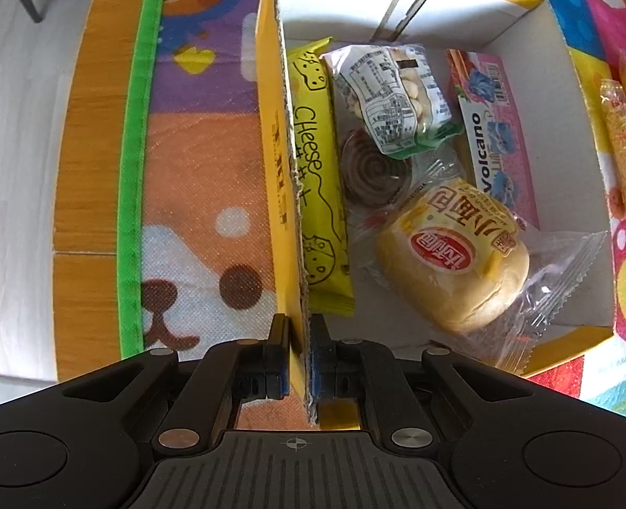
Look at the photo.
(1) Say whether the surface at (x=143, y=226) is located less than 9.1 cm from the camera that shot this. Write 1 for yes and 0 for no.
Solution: 0
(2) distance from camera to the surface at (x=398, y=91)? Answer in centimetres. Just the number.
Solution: 17.5
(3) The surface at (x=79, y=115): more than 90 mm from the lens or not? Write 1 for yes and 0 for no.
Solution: 1
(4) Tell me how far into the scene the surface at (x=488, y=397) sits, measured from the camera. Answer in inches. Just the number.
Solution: 3.1
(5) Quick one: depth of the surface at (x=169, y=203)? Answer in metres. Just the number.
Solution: 0.190
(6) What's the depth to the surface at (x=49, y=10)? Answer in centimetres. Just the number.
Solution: 62.3
